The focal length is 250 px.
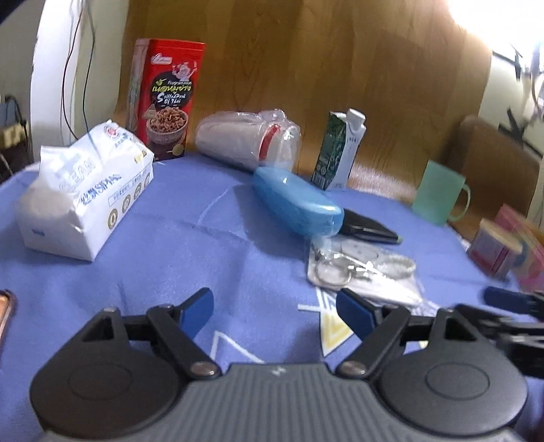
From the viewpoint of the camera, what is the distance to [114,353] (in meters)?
0.057

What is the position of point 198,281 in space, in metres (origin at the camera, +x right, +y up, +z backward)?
(-0.054, -0.032, -0.164)

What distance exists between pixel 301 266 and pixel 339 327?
6.1 centimetres

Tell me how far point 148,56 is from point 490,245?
518mm

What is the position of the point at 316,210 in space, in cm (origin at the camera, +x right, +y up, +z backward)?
(3.1, 2.0, -20.7)

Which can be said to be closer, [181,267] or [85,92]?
[181,267]

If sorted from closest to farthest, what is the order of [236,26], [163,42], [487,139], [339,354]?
[339,354]
[163,42]
[236,26]
[487,139]

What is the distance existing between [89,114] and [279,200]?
520mm

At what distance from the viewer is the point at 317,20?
31.5 cm

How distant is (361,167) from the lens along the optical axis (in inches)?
17.81

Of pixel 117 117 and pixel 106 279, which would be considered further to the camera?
pixel 117 117

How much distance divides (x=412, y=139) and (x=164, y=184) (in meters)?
0.441

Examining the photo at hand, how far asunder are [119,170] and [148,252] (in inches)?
3.14

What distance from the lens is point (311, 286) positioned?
185 mm

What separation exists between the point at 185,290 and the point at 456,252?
0.344 meters

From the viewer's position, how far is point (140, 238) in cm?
18.5

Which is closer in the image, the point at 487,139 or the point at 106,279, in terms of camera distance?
the point at 106,279

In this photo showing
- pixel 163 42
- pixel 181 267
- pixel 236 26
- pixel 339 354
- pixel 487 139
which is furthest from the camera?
pixel 487 139

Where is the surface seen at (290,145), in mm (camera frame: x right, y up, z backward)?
(17, 119, -326)

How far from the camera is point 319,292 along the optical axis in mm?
181

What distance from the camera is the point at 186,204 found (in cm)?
24.2

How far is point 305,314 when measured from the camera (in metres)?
0.160

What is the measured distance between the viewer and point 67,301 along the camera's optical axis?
0.116 metres
